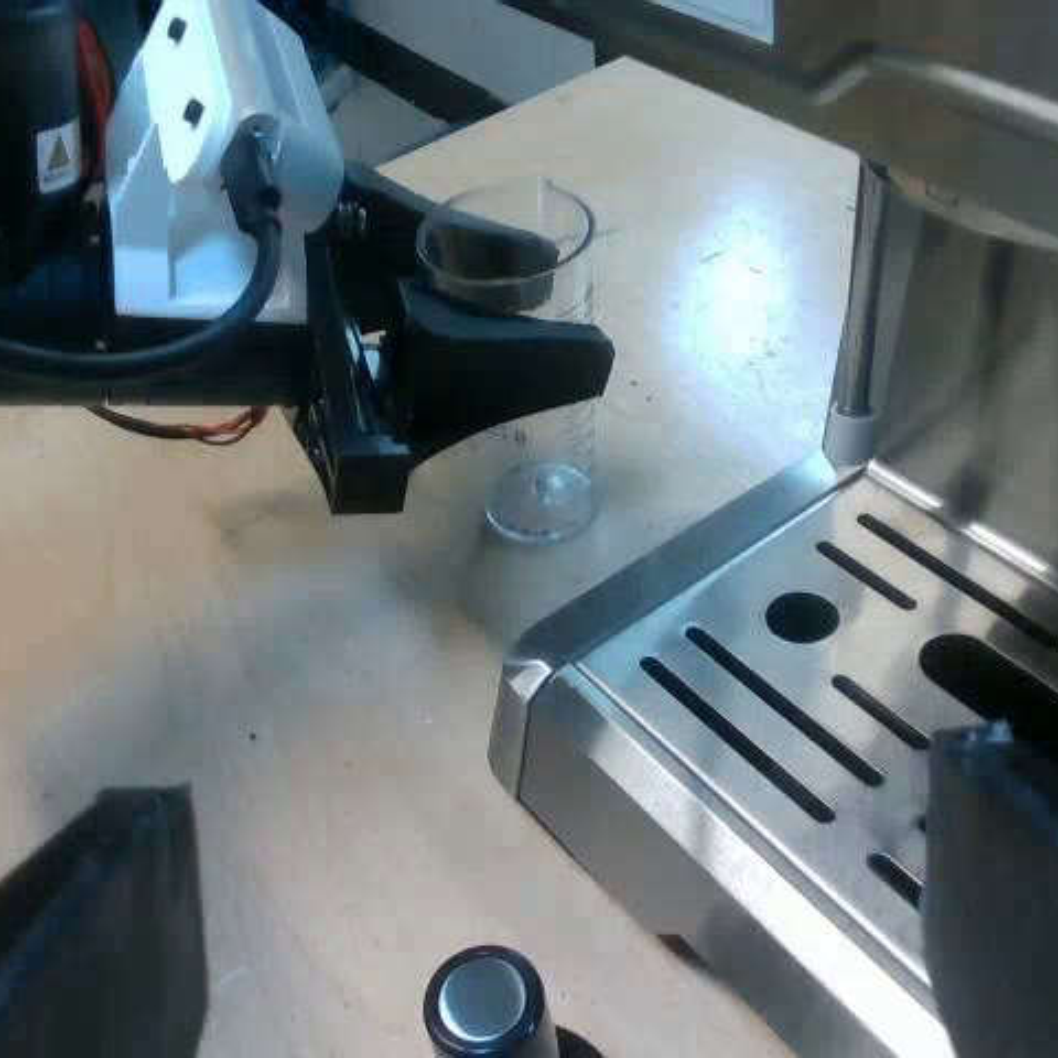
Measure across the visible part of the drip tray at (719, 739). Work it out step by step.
Actual size ≈ 13.2 cm
Opposite edges: (703, 960), (1022, 572)
Size in the image = √((1022 − 703)² + (960 − 572)²) = 502 px
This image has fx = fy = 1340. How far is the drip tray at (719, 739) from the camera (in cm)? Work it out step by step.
Depth = focal length × actual size / size in the image = 1340 × 13.2 / 502 = 35.2 cm
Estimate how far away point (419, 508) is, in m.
0.49
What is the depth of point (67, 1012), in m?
0.08
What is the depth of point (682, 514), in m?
0.47
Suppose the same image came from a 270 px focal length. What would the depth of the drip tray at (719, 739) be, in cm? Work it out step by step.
Depth = focal length × actual size / size in the image = 270 × 13.2 / 502 = 7.1 cm
